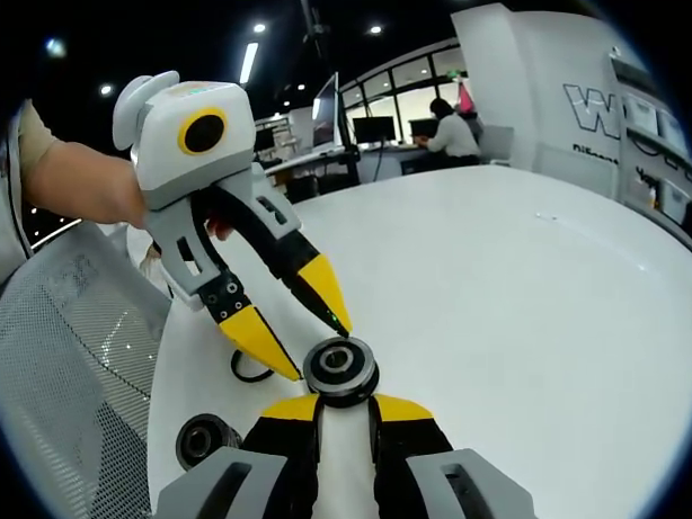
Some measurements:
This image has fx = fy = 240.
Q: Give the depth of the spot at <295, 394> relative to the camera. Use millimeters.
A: 127 millimeters.
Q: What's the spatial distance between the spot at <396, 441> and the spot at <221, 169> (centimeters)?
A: Approximately 15.7 centimeters.
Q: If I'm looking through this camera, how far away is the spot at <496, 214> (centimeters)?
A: It's roughly 33.4 centimeters from the lens.
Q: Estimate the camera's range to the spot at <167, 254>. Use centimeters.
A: Maybe 10.2 centimeters.
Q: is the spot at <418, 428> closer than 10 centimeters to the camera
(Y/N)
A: Y
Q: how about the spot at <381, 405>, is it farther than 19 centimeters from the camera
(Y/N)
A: N
